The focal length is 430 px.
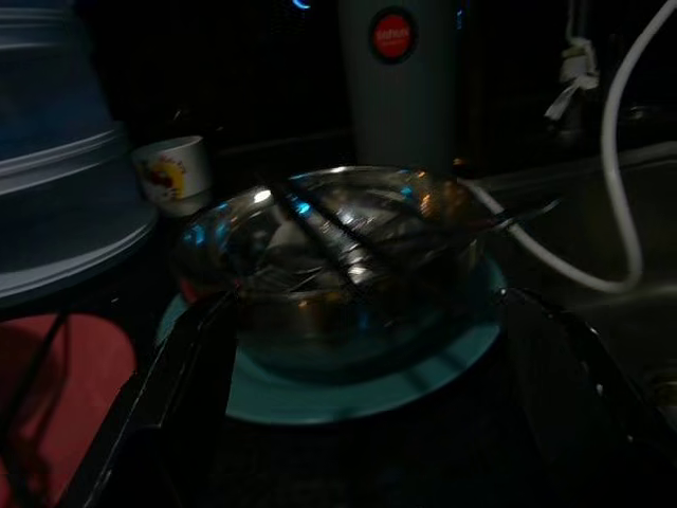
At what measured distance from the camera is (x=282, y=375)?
0.724 ft

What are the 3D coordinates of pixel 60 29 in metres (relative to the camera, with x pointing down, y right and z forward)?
(-0.192, -0.244, 0.374)

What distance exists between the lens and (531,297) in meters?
0.093

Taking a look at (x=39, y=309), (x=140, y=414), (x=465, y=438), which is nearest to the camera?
(x=140, y=414)

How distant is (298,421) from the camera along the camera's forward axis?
0.186 metres

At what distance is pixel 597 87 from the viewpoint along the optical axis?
20.53 inches

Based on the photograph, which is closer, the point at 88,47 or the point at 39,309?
the point at 39,309

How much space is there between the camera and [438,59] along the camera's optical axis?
1.385 ft

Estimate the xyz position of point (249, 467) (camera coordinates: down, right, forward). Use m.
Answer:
(0.095, -0.041, 0.188)

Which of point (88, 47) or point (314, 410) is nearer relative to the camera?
point (314, 410)

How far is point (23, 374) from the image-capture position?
25.3 centimetres

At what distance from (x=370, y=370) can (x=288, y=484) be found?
0.062 metres

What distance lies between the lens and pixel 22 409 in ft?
0.756

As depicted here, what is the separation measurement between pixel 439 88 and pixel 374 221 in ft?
0.756

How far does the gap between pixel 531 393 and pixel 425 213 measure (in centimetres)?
17.4

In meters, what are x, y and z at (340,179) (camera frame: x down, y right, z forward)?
(-0.051, -0.001, 0.308)

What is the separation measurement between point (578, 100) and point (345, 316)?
0.522 m

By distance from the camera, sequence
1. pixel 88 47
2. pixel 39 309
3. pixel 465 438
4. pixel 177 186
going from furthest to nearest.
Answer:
pixel 177 186 → pixel 88 47 → pixel 39 309 → pixel 465 438

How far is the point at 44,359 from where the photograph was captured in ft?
0.870

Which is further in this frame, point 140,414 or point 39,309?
point 39,309

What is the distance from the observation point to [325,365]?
0.664 feet

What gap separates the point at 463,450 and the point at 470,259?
0.083 meters
